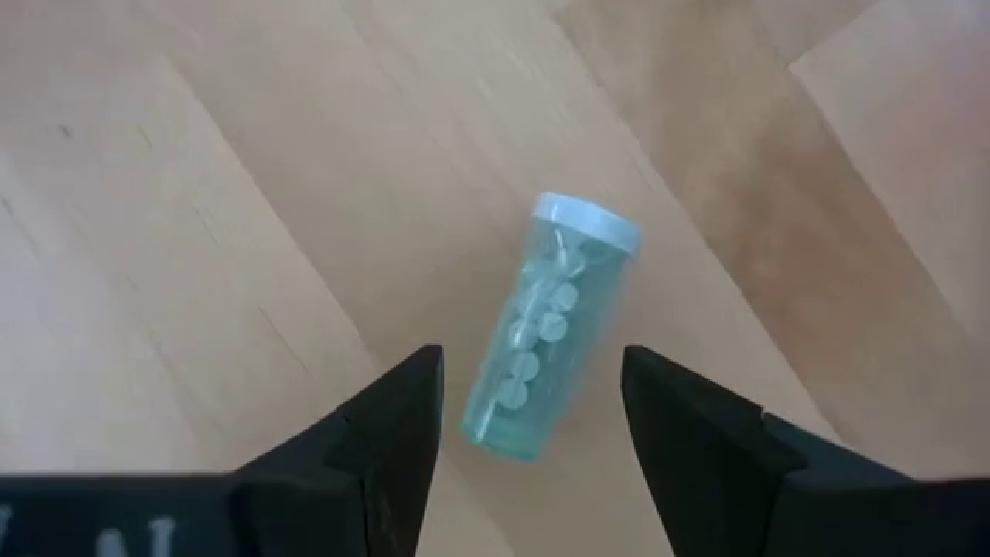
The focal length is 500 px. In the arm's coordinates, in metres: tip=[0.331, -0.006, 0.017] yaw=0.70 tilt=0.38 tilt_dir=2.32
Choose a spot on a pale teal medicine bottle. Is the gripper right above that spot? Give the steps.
Pale teal medicine bottle: pixel (582, 242)
Where the gripper would land: (540, 354)
Error right in the image: about 0.009 m
Error up in the image: about 0.026 m
Image right, in the arm's axes = (cos(yaw), sin(yaw)) = (cos(0.70), sin(0.70)) = (0.765, 0.644)
Image up, in the arm's axes = (-sin(yaw), cos(yaw)) = (-0.644, 0.765)
Move = error right * image right + error up * image up = 0.009 * (0.765, 0.644) + 0.026 * (-0.644, 0.765) = (-0.010, 0.026) m
Goal = tip + move = (0.331, -0.006) + (-0.010, 0.026) = (0.321, 0.020) m
Distance to move = sqrt((-0.010)^2 + 0.026^2) = 0.028 m
Lined up (within 0.02 m)? 0.028 >= 0.02, so no
